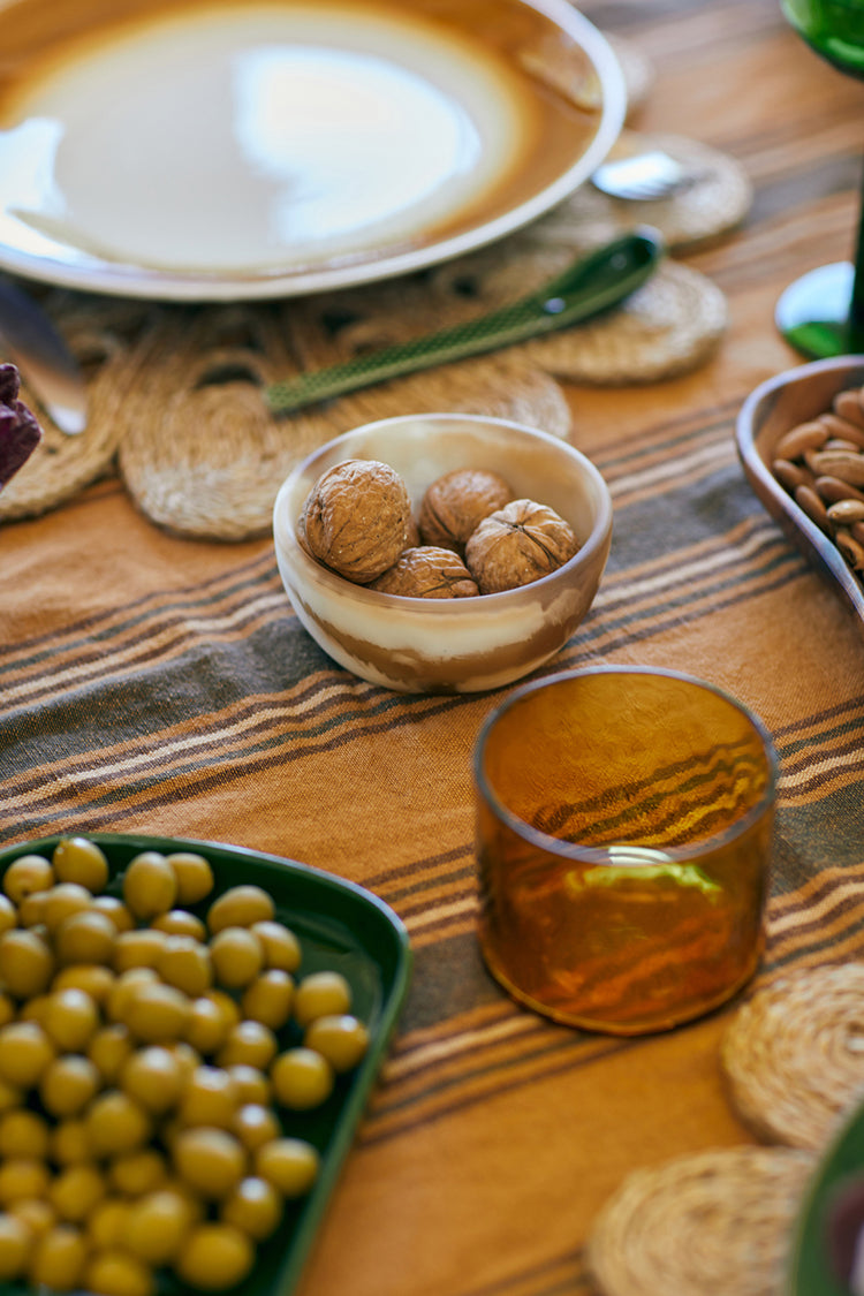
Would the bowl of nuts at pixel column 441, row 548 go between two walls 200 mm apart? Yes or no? yes
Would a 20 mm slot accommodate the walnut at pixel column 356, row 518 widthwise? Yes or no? no
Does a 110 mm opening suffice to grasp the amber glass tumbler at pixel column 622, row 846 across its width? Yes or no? yes
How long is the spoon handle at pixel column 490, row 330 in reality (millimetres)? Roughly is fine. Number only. 158
